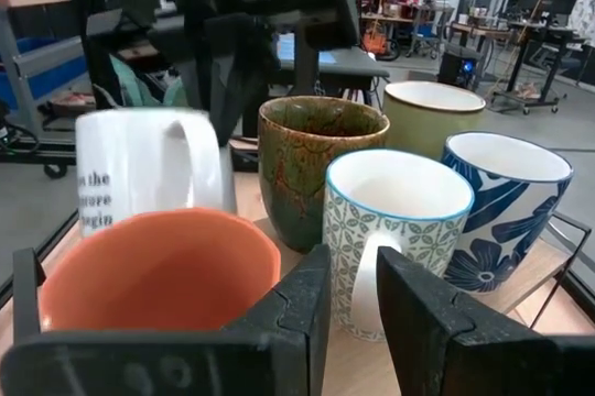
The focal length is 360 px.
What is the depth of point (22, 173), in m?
2.63
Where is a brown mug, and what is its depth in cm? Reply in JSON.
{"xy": [356, 124], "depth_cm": 32.2}
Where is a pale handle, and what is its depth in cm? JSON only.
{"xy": [364, 300], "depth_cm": 18.1}
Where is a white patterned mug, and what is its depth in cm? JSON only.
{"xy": [398, 204], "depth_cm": 22.6}
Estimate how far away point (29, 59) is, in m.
2.34
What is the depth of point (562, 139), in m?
4.38
